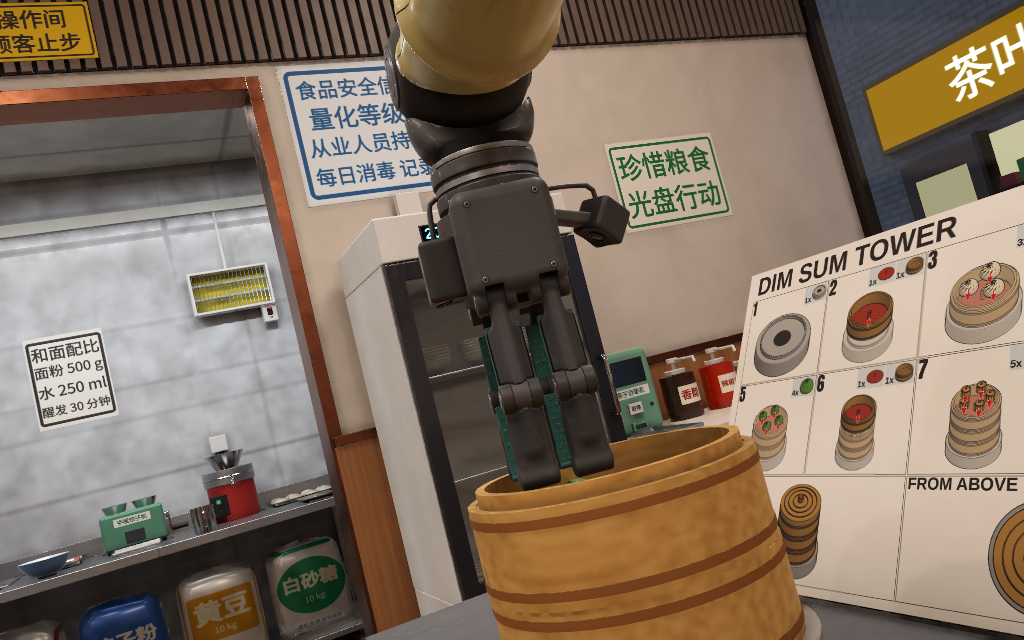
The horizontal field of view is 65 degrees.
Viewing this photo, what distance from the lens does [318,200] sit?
8.197ft

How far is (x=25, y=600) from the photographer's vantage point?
364.7cm

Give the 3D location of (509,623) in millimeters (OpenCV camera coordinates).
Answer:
(-1, 163, 434)

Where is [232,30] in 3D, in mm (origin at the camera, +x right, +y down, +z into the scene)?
(-852, -883, 2466)

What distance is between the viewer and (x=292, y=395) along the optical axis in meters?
4.27

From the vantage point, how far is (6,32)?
2.21 meters

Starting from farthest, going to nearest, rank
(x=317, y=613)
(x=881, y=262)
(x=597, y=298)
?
(x=317, y=613) → (x=597, y=298) → (x=881, y=262)

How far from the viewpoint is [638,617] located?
391 millimetres

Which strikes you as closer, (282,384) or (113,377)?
(113,377)

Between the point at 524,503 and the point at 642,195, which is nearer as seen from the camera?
the point at 524,503

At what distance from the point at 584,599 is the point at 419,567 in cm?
196.1

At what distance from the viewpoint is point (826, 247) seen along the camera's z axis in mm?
3323

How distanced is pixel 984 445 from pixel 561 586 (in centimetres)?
31.4

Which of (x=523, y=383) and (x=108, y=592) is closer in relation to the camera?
(x=523, y=383)

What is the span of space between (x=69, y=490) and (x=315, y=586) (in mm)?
1239

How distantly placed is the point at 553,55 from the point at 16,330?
282.6 cm

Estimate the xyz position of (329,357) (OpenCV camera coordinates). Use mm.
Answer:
(-548, 113, 2431)

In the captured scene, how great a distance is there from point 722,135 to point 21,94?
239.4 centimetres

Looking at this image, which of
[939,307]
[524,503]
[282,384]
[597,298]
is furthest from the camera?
[282,384]

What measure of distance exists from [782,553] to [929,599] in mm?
167

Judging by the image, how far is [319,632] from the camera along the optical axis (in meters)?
3.68

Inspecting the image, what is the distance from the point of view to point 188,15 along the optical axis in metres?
2.42

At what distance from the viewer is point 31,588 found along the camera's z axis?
10.373ft
